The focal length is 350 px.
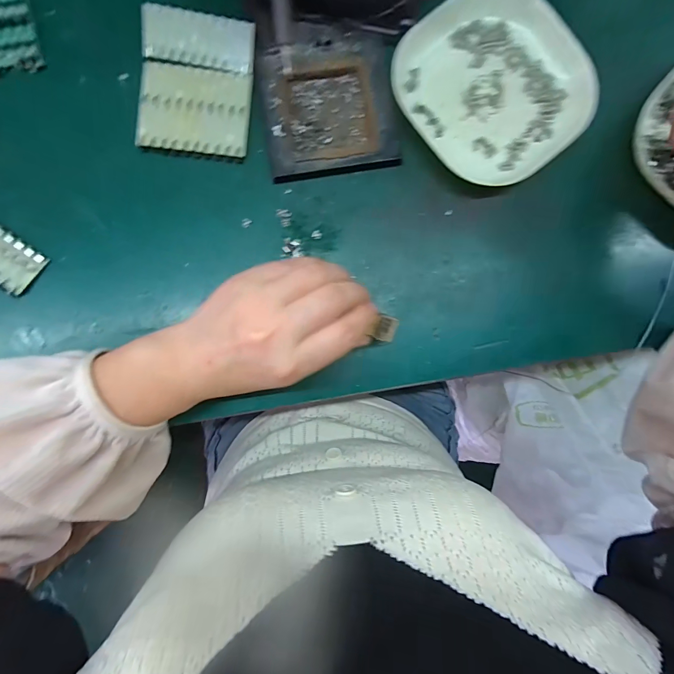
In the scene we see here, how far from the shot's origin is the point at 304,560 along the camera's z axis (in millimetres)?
201

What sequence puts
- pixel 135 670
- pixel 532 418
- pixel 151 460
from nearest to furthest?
pixel 135 670
pixel 151 460
pixel 532 418

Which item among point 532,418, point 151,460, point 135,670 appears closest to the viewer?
point 135,670

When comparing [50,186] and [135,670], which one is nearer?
[135,670]

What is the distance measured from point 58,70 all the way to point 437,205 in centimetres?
30.9

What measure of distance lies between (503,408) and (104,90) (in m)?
0.714

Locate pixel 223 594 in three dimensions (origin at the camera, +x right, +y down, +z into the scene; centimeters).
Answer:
(-6.0, 13.7, 18.4)

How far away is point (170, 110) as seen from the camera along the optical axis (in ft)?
0.870

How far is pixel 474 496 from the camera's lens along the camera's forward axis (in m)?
0.243

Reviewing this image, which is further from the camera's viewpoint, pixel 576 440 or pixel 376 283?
pixel 576 440

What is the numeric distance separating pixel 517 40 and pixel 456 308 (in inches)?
8.93

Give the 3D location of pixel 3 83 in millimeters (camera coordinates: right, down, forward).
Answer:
(-251, -191, 261)

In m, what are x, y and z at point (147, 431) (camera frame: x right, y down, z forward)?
(-0.128, 0.064, 0.235)

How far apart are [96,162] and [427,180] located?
0.254 meters

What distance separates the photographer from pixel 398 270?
0.925 ft

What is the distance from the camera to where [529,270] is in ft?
0.952

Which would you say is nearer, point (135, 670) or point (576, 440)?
point (135, 670)

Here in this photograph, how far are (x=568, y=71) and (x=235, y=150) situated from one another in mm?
275

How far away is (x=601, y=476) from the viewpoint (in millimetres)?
559

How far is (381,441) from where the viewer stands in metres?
0.340

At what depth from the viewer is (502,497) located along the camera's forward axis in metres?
0.574

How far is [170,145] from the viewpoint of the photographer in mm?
265

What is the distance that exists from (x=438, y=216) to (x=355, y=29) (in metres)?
0.157
